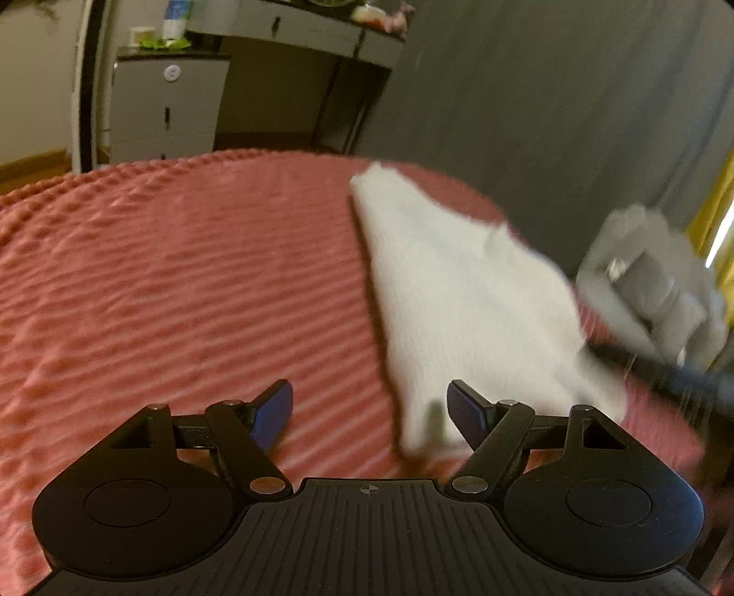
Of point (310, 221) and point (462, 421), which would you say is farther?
point (310, 221)

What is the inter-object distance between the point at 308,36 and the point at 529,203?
3.262 ft

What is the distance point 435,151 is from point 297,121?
808 mm

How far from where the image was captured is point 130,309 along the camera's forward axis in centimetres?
17.9

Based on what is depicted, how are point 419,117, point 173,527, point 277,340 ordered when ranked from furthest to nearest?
point 419,117 > point 277,340 > point 173,527

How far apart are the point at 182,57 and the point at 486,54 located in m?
1.048

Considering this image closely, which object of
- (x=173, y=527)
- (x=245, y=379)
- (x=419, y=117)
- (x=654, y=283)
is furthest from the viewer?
(x=419, y=117)

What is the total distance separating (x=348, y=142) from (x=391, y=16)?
0.706m

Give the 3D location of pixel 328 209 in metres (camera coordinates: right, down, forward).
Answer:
(-0.040, -0.090, 0.336)

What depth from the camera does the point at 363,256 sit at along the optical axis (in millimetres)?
300

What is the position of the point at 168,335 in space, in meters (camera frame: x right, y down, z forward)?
(-0.119, 0.022, 0.180)

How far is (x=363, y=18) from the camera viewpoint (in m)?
1.195

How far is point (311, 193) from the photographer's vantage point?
34.6cm

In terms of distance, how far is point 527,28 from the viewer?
815mm

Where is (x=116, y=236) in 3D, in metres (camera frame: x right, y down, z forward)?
(-0.196, -0.049, 0.212)

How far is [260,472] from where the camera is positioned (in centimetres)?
6.4

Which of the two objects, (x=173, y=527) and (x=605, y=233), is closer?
(x=173, y=527)

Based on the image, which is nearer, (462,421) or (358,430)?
(462,421)

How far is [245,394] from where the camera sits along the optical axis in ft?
0.575

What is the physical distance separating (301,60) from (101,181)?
150.1 centimetres

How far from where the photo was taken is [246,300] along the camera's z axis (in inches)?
8.73

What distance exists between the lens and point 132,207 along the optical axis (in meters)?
0.240

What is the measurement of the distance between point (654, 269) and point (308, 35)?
1330 mm
